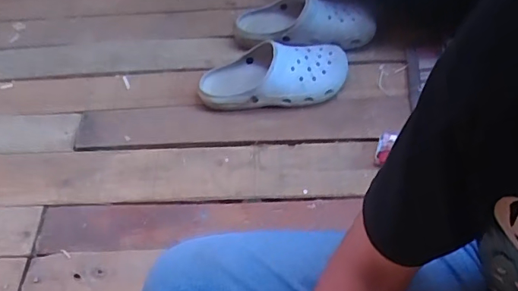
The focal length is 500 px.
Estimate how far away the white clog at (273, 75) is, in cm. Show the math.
Endpoints: (200, 77), (348, 70)
Physical size ~ 26.9 cm
Apparent size = sqrt((348 - 200)**2 + (77 - 70)**2) = 148 px
Distance from the camera = focal length * physical size / apparent size = 500 * 26.9 / 148 = 90.9 cm
